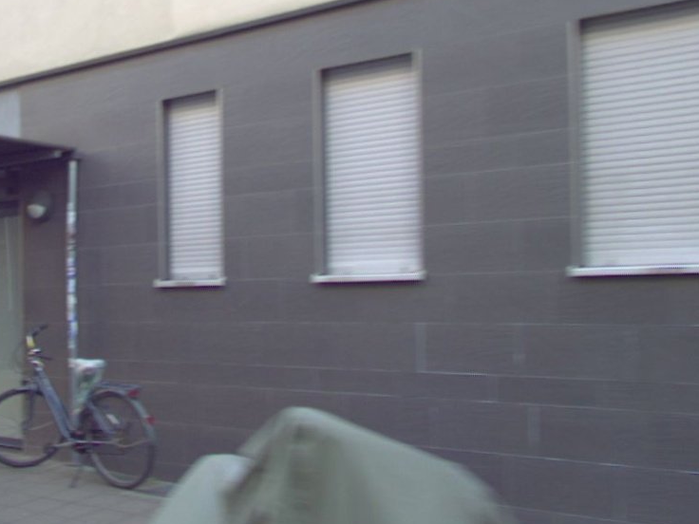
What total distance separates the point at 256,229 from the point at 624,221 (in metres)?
2.31

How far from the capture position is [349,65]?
21.2 ft

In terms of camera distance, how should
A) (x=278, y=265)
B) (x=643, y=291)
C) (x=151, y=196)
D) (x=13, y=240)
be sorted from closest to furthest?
(x=643, y=291) → (x=278, y=265) → (x=151, y=196) → (x=13, y=240)

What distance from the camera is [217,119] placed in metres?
6.99

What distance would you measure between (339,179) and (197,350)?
160 cm

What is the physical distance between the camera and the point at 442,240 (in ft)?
19.9

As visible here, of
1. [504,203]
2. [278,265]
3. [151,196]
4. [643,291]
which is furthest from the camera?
[151,196]

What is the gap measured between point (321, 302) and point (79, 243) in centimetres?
229

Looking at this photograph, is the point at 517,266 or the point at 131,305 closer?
the point at 517,266

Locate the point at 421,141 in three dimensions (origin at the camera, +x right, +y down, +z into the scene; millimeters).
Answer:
(418, -735, 6279)

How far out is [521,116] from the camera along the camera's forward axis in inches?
231

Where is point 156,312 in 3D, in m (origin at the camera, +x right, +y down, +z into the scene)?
(-1.46, 0.38, 7.09)

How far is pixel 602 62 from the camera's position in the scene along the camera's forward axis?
18.9 ft

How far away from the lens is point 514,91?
5862 mm

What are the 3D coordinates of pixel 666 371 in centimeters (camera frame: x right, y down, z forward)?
(159, 56, 546)

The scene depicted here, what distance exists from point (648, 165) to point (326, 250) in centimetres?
194

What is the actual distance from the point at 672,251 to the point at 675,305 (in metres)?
0.31

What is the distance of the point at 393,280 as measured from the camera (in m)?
6.17

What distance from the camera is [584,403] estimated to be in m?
5.67

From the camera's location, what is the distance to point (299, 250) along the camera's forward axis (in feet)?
21.4

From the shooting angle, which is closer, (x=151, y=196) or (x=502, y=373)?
(x=502, y=373)

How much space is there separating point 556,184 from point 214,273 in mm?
2471

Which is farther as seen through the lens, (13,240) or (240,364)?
(13,240)
